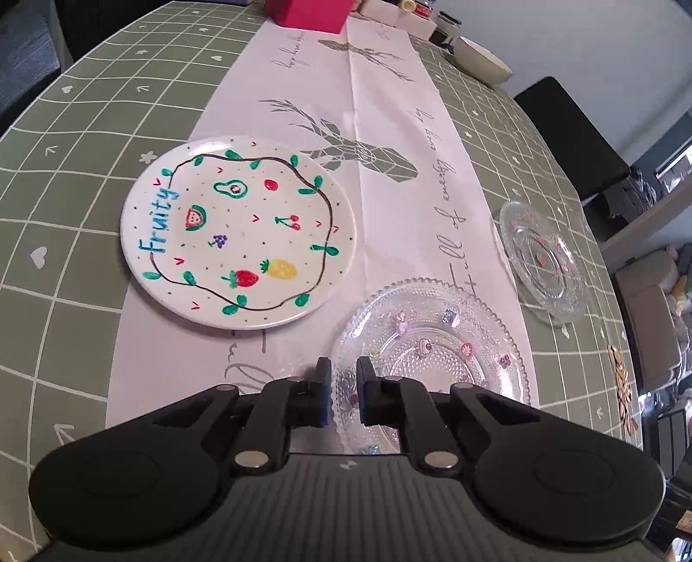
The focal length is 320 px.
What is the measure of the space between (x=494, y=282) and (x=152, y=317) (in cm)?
25.0

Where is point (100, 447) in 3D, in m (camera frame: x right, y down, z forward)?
(-0.055, 0.036, 0.050)

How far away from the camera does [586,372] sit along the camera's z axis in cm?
25.9

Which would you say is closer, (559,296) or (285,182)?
(285,182)

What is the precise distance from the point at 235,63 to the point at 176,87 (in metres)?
0.09

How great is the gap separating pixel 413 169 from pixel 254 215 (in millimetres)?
165

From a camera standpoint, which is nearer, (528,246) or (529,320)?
(529,320)

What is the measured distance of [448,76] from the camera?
490 mm

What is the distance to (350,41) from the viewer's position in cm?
40.7

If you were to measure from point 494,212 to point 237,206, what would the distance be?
25.5cm

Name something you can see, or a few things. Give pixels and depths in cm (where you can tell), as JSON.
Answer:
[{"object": "pale bowl", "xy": [480, 59], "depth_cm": 49.9}, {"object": "clear glass plate", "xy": [432, 346]}]

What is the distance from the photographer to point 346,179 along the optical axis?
0.24 m

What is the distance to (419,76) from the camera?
428 mm

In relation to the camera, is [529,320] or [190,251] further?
[529,320]

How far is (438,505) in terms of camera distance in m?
0.05

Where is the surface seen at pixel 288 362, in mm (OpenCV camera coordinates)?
(-30, 38, 162)

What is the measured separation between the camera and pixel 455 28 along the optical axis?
0.58 metres

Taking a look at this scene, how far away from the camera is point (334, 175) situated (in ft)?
0.78
